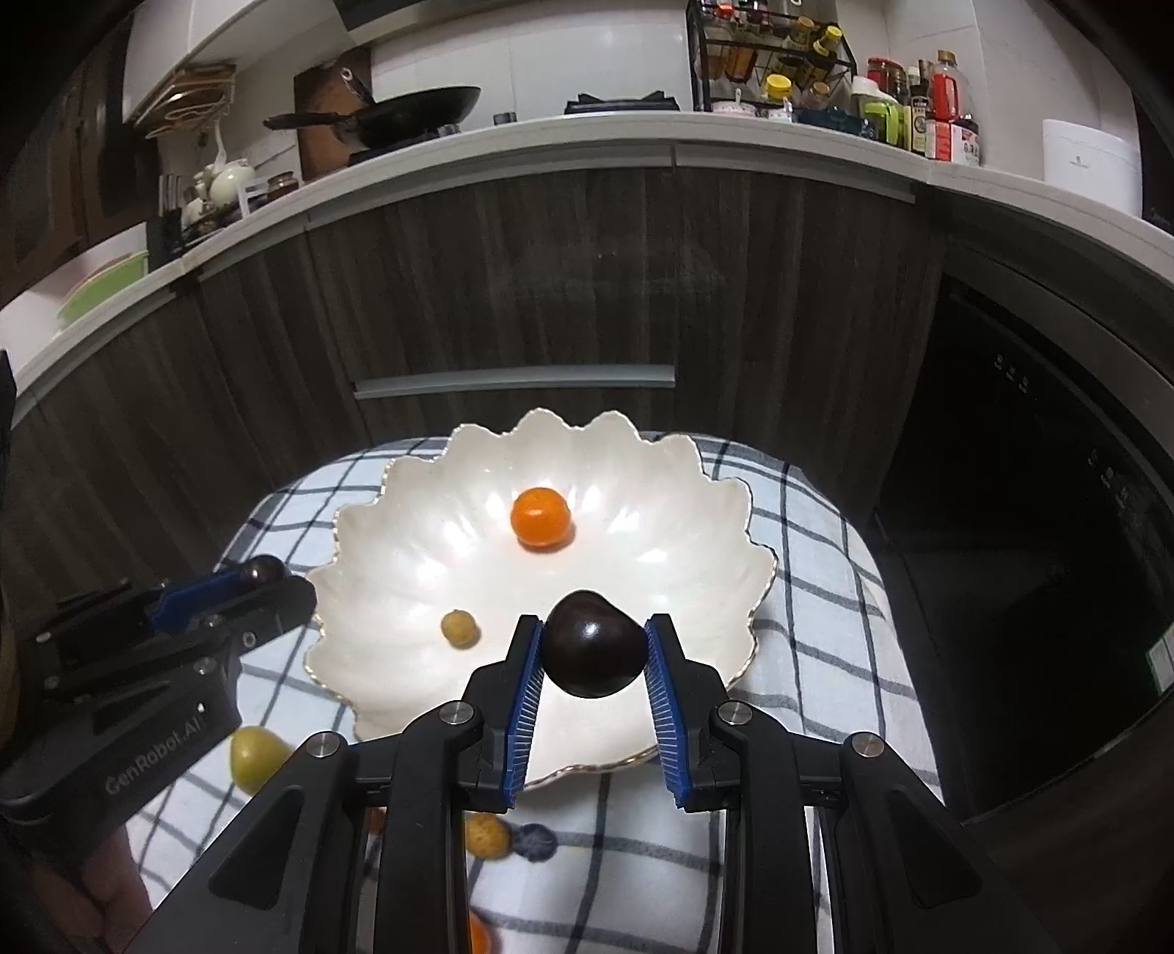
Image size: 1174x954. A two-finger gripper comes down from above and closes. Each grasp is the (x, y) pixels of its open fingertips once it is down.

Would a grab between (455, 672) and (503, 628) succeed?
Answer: No

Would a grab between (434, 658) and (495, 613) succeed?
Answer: Yes

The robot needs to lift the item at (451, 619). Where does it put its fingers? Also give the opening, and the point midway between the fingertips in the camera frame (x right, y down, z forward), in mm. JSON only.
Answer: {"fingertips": [[438, 655], [486, 613]], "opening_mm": 43, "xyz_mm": [-85, 83, 278]}

